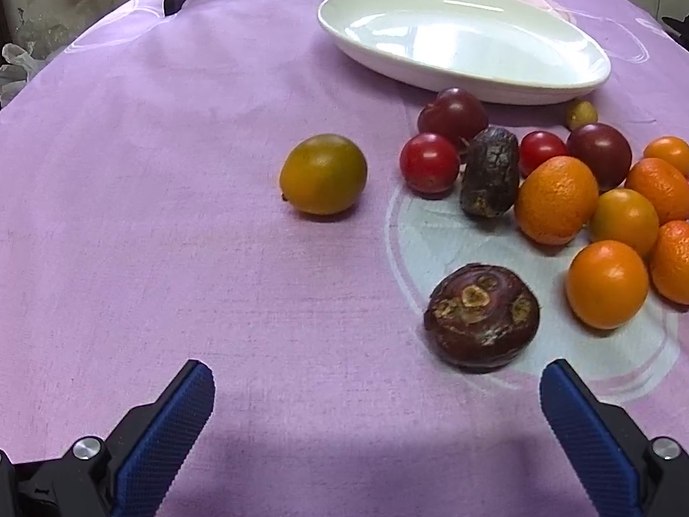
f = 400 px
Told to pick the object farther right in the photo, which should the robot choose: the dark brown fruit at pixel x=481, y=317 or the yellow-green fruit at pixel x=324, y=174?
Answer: the dark brown fruit
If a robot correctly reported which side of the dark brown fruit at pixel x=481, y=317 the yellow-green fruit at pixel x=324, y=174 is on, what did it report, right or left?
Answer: left
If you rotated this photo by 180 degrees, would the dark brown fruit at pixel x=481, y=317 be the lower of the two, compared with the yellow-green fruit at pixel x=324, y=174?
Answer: no
